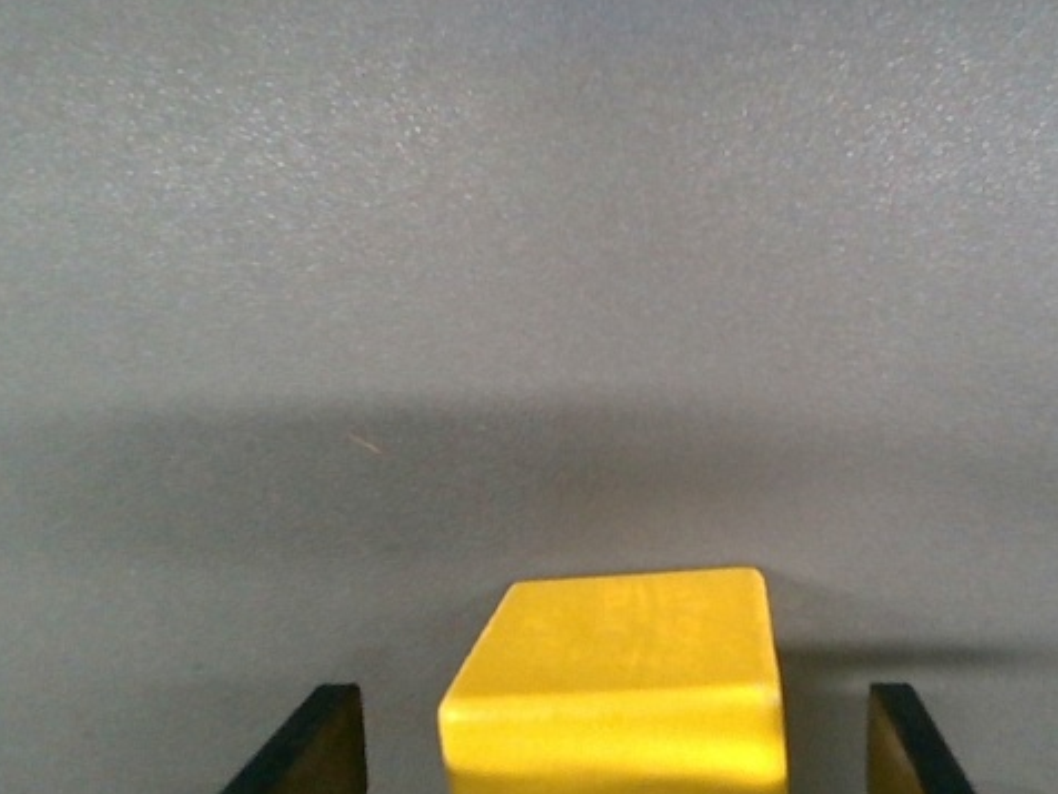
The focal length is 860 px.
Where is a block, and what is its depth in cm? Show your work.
Location: (612, 712)
Edge pixels: (451, 774), (783, 752)
Size in the image = √((783 - 451)² + (774 - 752)²) = 333 px
True size ≈ 4.6 cm
Depth = focal length · true size / size in the image = 860 · 4.6 / 333 = 11.9 cm
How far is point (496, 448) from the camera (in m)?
0.165
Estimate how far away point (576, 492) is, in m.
0.165
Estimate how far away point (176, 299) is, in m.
0.163
